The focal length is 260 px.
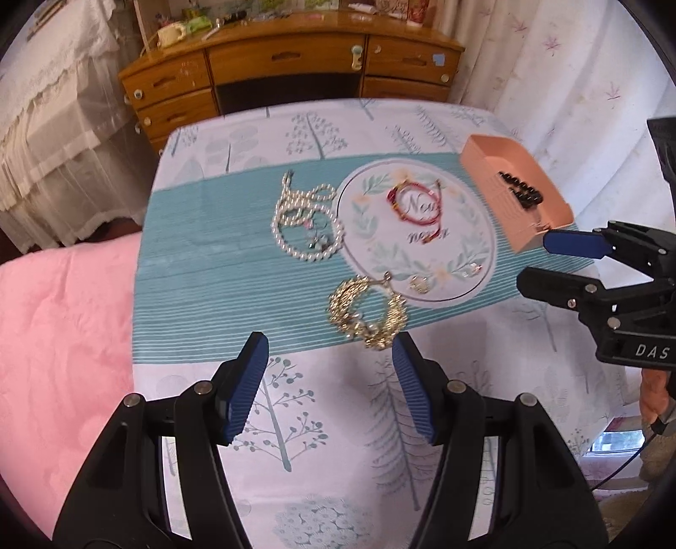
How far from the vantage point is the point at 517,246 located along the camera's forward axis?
0.844 feet

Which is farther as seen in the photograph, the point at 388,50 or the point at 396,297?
the point at 388,50

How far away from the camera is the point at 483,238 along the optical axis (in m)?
0.27

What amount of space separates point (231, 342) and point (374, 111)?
406mm

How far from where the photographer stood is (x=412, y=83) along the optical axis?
72.0 centimetres

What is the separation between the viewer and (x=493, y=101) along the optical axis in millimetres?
576

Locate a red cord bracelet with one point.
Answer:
(412, 203)

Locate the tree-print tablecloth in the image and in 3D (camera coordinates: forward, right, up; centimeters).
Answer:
(296, 422), at (18.6, -2.9, -13.2)

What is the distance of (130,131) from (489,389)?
1.27 meters

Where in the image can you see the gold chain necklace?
(366, 315)

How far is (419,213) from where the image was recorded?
284mm

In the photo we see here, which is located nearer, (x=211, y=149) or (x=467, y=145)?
(x=467, y=145)

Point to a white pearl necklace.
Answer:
(305, 224)

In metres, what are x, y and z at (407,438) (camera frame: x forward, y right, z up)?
(0.180, 0.067, -0.150)

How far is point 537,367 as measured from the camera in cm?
20.2

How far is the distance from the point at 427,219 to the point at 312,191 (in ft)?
0.45

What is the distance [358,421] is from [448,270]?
17.3 centimetres

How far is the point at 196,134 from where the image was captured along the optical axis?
1.156 ft

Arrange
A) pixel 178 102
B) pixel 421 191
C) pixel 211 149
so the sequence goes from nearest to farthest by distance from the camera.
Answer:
1. pixel 421 191
2. pixel 211 149
3. pixel 178 102

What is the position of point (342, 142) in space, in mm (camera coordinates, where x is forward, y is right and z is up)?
(339, 17, 173)

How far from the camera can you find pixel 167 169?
0.32 metres
